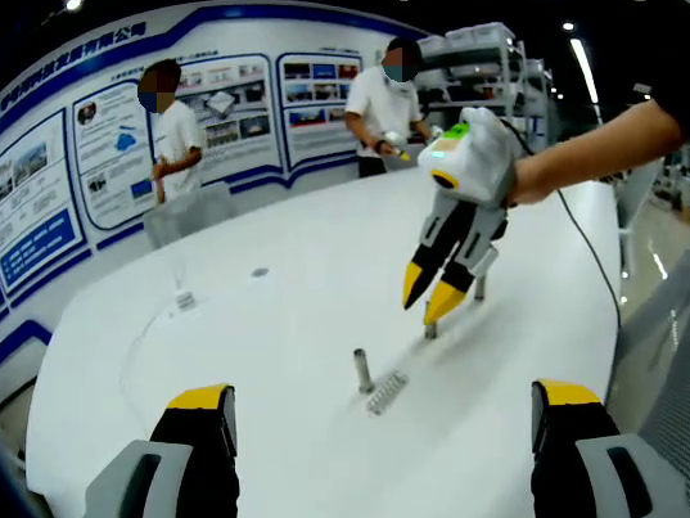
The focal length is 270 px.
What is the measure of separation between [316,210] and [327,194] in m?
0.230

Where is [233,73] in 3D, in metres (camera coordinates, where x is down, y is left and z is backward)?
(-1.486, 0.962, -1.711)

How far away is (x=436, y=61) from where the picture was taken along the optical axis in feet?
7.174

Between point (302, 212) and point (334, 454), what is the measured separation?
2.684ft

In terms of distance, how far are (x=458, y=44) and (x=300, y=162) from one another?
1886 mm

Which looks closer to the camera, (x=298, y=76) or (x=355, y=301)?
(x=355, y=301)

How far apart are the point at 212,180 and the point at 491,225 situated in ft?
7.157

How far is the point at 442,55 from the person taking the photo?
197.5 centimetres

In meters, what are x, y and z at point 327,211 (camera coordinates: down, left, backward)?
(-0.157, 0.061, -0.894)

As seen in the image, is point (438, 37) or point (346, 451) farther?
point (438, 37)

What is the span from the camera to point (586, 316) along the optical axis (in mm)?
269

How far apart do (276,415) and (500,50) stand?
257.7cm

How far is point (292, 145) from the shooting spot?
2.272 metres

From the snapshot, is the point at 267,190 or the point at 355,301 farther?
the point at 267,190

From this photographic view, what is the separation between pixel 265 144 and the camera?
2.117m

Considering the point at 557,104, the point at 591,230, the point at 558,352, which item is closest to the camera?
the point at 558,352

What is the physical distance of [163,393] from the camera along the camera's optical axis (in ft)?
0.903

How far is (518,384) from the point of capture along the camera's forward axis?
0.221m

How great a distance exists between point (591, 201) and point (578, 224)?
37.0cm

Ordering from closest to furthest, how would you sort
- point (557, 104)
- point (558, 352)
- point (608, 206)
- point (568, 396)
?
1. point (568, 396)
2. point (558, 352)
3. point (608, 206)
4. point (557, 104)

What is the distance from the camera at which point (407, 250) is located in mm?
550

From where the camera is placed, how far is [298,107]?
217.2 cm

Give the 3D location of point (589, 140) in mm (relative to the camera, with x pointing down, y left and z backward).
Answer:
(-124, -244, -173)
